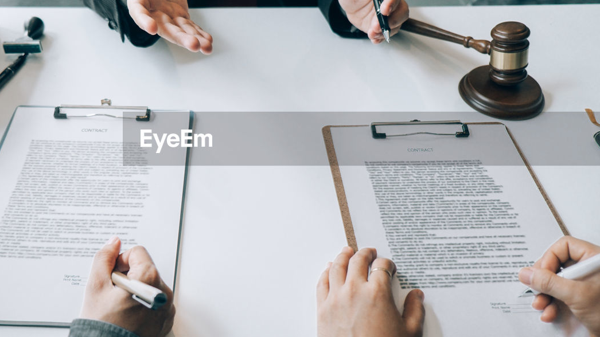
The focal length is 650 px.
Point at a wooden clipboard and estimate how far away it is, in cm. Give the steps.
Position in the image: (345, 199)
Edge pixels: (334, 177), (540, 184)
Size in the image = √((540 − 334)² + (184 − 177)²) = 206 px
Actual size ≈ 22.7 cm
Distance from the camera = focal length × actual size ÷ size in the image = 650 × 22.7 ÷ 206 = 71.6 cm
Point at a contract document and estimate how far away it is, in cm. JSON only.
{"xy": [452, 231], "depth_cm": 67.3}
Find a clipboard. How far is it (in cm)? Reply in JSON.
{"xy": [57, 223], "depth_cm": 67.3}
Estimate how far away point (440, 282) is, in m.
0.634
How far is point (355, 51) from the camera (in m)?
0.895
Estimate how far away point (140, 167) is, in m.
0.731
